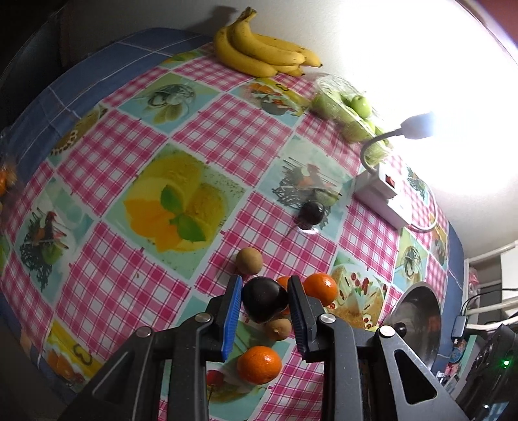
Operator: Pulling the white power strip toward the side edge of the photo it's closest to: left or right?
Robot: right
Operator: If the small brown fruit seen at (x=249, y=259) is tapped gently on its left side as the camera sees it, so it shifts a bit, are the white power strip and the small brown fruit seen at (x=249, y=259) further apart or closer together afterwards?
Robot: closer together
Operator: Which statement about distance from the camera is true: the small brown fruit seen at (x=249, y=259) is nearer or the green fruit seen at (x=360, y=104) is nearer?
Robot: the small brown fruit is nearer
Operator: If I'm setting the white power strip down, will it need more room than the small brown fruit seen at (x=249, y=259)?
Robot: yes
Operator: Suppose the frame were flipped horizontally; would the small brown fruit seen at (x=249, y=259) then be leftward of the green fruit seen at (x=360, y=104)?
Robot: no
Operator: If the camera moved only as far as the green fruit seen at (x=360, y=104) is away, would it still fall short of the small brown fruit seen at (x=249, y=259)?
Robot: no
